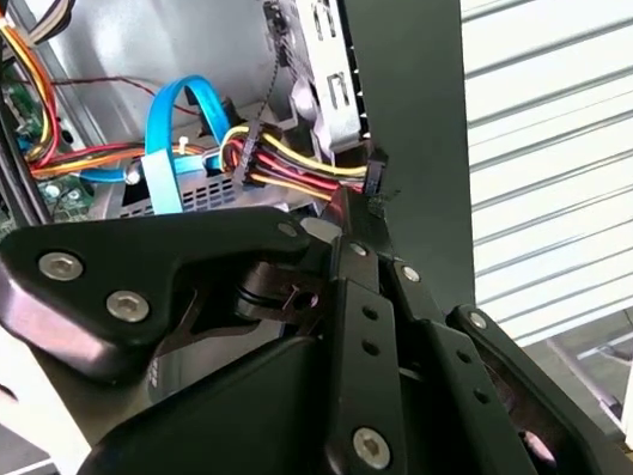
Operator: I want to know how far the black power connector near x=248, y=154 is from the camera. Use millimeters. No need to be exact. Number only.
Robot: 173
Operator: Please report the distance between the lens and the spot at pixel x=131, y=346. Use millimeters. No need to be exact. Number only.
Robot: 66
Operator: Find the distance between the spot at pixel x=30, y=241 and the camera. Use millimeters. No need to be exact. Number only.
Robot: 72
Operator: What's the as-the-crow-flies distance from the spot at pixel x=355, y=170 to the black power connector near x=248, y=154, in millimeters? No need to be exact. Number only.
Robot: 41
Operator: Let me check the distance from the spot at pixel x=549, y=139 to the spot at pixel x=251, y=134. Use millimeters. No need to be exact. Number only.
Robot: 318
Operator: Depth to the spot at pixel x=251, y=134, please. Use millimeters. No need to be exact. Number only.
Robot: 173
